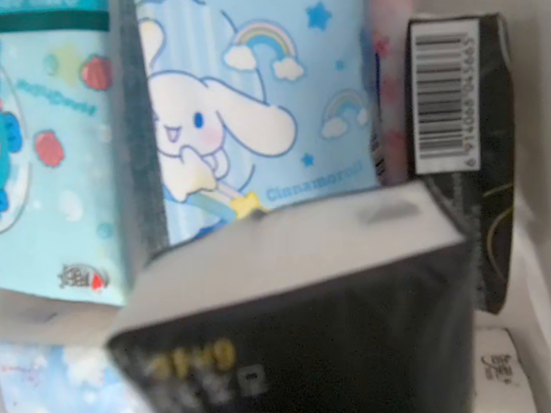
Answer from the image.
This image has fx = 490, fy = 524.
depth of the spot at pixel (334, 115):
9.7cm.
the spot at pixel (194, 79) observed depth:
10.6cm.
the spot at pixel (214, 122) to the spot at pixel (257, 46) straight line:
1.8cm.
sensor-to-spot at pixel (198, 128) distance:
10.8cm.
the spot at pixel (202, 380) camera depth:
6.0cm.
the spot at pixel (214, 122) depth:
10.6cm.
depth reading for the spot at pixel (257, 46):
9.8cm.
